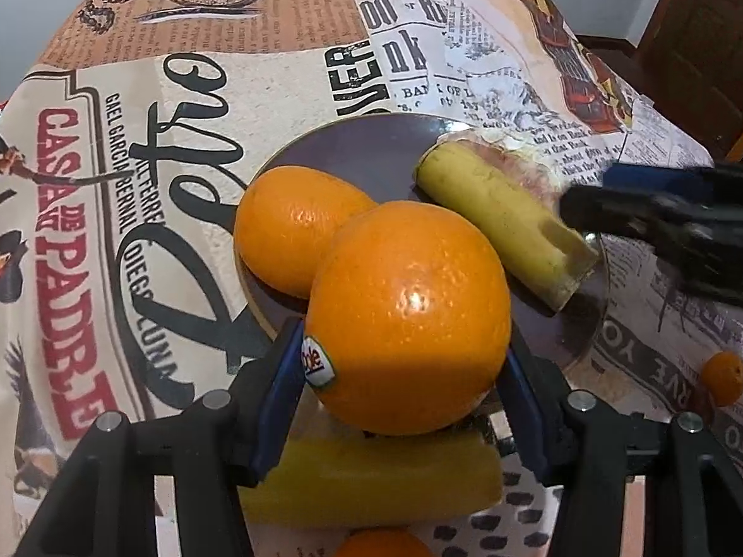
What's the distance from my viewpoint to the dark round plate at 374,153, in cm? about 23.4cm
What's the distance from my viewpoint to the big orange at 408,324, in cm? about 8.1cm
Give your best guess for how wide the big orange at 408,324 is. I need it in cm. about 5.0cm
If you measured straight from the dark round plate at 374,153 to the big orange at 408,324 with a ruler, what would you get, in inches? about 6.6in
